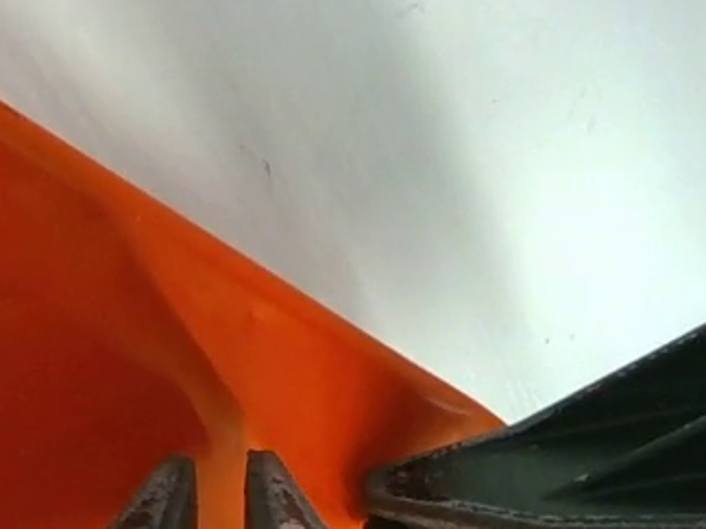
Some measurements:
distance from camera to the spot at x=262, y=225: 22.2 cm
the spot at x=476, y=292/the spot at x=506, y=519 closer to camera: The spot at x=506, y=519
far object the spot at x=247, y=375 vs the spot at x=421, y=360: The spot at x=421, y=360
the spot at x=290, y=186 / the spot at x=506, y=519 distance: 10.6 cm
